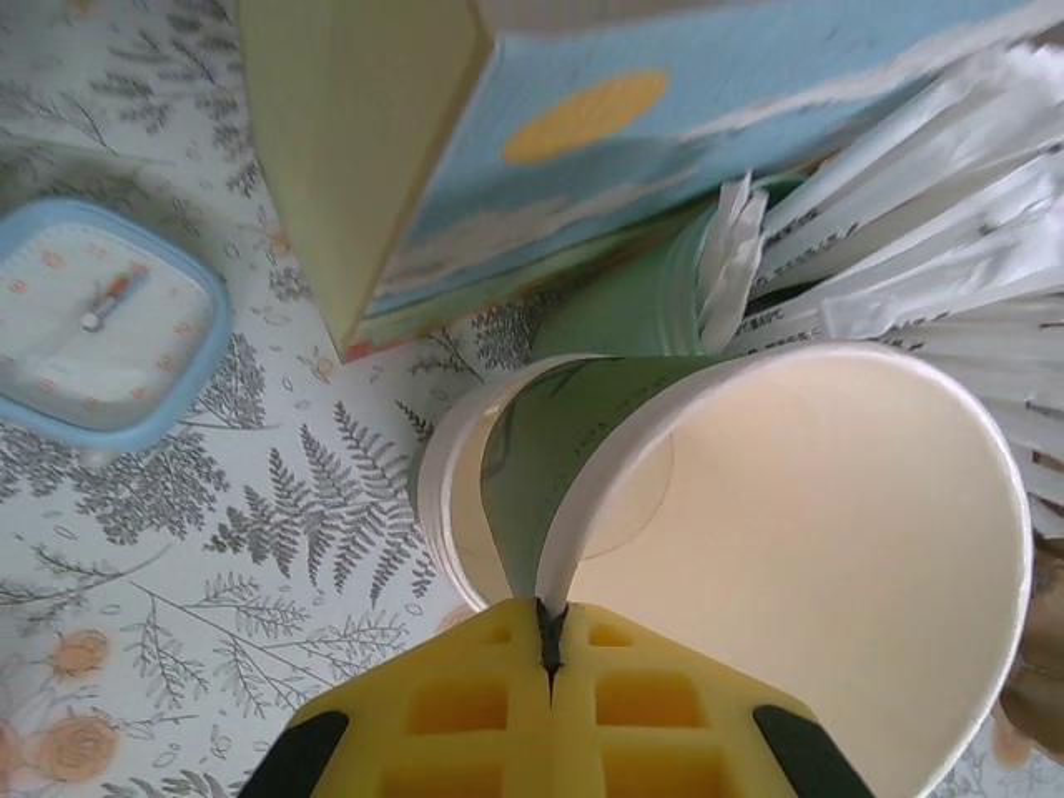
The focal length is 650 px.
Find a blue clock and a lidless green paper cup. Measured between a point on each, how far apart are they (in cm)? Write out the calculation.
Blue clock: pixel (100, 325), depth ≈ 26.1 cm
Lidless green paper cup: pixel (798, 549), depth ≈ 15.1 cm
Offset across the image ≈ 24.7 cm
Depth offset = 26.1 − 15.1 = 11.0 cm
Total distance = √(offset across the image² + depth offset²) = √(24.7² + 11.0²) = 27.0 cm
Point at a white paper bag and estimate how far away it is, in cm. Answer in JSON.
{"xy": [727, 280], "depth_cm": 17.7}
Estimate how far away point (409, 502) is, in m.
0.332
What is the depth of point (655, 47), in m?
0.090
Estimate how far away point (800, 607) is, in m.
0.147
